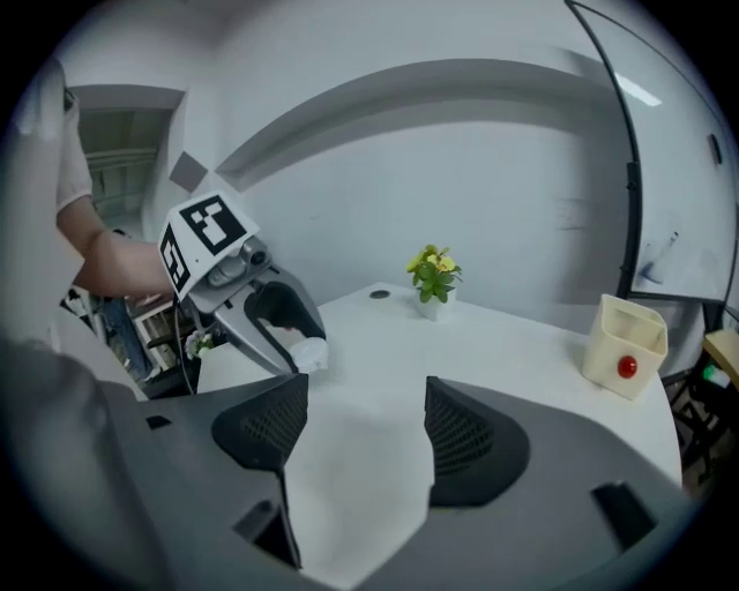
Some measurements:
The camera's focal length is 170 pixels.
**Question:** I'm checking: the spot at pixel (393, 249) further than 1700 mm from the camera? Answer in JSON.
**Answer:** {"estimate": false}

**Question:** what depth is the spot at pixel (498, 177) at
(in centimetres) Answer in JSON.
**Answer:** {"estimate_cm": 45.9}

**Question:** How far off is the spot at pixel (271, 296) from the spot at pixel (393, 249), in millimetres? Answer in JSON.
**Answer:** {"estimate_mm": 575}

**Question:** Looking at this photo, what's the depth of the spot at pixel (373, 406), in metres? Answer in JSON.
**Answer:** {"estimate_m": 0.205}

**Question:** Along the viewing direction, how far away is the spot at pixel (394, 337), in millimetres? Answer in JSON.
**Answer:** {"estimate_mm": 341}

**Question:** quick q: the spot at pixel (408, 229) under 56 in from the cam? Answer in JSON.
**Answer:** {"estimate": true}

